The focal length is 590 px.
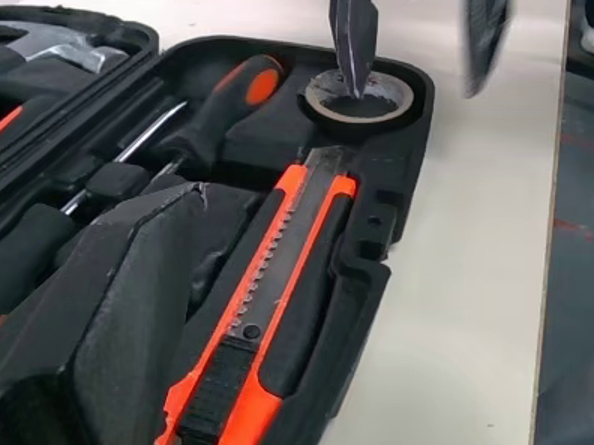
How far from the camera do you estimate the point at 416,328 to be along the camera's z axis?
0.638ft

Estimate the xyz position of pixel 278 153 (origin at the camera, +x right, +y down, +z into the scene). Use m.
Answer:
(-0.007, -0.028, 0.238)

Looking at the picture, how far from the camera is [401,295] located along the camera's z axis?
20.5 cm

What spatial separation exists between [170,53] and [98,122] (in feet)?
0.198

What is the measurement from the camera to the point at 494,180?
25.0cm

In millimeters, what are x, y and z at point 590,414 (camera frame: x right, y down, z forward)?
(212, 139, 417)

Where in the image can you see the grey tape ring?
(369, 99)

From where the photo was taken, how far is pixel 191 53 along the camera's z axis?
11.67 inches

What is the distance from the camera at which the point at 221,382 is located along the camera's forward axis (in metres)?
0.164

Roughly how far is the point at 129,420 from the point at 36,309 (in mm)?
18

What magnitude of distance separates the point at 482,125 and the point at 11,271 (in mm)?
210

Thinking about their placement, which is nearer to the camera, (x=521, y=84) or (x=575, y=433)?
(x=521, y=84)

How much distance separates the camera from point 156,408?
0.084 m

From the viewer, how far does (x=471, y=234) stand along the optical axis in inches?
8.91

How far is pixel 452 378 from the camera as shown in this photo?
0.180 metres

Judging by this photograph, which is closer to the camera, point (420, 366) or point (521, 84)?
point (420, 366)

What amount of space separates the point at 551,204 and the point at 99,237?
0.209 metres

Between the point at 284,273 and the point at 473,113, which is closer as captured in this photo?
the point at 284,273
